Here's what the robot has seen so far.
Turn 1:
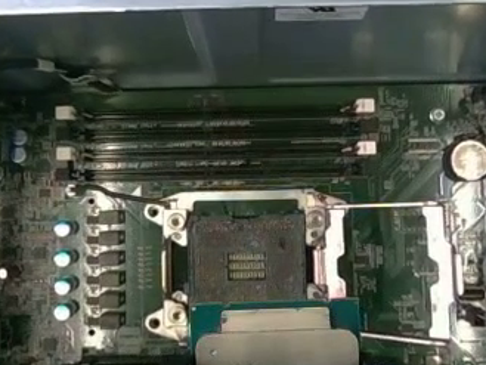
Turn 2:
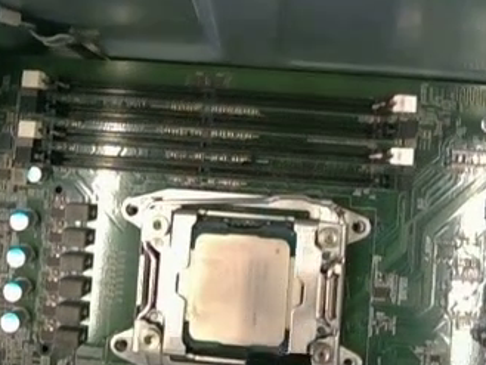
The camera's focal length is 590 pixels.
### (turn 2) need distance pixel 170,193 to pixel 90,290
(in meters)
Around 0.052 meters.

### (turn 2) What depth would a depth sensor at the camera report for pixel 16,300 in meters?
Roughly 0.241 meters.

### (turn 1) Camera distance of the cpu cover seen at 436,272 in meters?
Depth: 0.255 meters.

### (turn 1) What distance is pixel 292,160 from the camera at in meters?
0.298 meters.

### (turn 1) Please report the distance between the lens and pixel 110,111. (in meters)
Roughly 0.300 meters from the viewpoint.

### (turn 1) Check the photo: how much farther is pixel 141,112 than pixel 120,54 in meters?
Roughly 0.051 meters farther from the camera.

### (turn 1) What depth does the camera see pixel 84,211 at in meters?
Roughly 0.301 meters.

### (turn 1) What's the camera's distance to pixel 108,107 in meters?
Depth: 0.301 meters.

